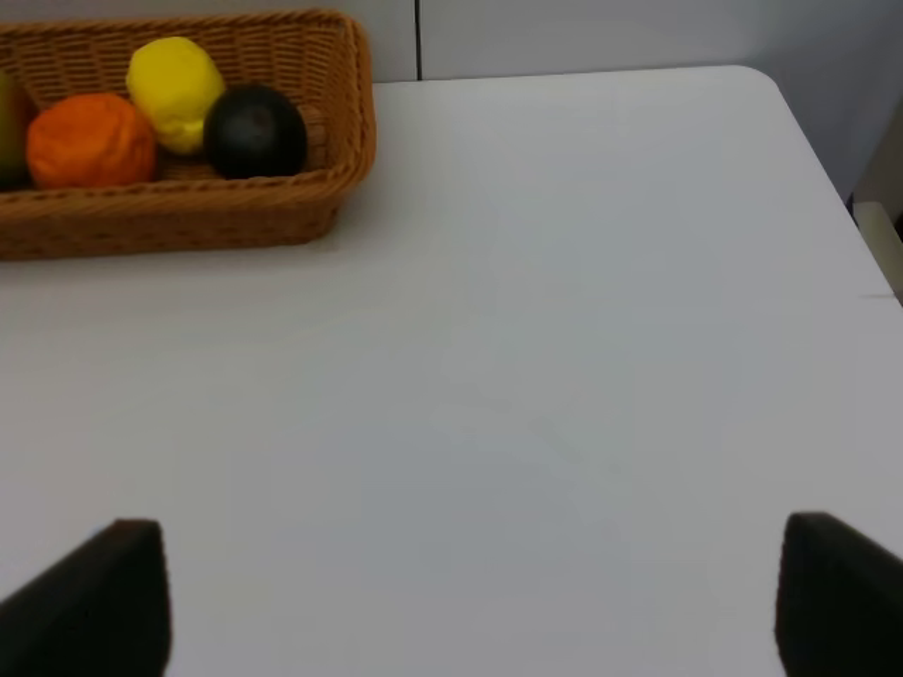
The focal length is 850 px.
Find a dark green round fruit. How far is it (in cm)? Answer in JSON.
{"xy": [256, 134], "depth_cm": 51.1}
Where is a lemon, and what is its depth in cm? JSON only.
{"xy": [174, 81], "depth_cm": 53.1}
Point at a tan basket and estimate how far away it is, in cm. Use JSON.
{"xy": [312, 55], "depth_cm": 60.1}
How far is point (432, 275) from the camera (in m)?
0.51
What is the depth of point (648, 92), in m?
0.64
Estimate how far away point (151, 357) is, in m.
0.47
